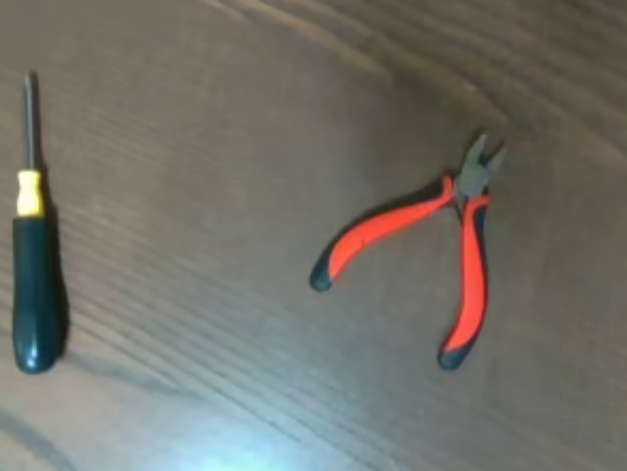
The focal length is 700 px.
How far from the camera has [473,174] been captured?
335 millimetres

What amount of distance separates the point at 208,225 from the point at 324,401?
10.3 cm

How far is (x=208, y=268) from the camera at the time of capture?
34.3cm

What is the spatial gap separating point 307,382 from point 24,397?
0.473ft

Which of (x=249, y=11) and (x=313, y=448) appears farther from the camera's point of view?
(x=249, y=11)

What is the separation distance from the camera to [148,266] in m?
0.345

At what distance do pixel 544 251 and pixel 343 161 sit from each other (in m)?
0.105

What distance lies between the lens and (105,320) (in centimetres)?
34.4

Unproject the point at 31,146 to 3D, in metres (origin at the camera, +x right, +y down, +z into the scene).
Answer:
(-0.144, -0.045, 0.351)

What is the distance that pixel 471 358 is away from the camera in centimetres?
33.1

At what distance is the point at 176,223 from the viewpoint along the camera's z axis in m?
0.347

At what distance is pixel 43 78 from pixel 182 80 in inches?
2.89

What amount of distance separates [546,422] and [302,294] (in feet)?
0.428

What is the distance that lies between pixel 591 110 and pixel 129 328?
9.76 inches

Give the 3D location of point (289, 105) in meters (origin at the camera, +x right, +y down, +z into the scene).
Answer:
(-0.012, -0.063, 0.348)

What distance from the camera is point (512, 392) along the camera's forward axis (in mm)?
328

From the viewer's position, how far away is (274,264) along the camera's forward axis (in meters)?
0.341

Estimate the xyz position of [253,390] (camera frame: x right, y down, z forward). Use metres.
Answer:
(-0.030, 0.076, 0.336)

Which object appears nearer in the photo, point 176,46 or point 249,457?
point 249,457

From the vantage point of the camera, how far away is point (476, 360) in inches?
13.02
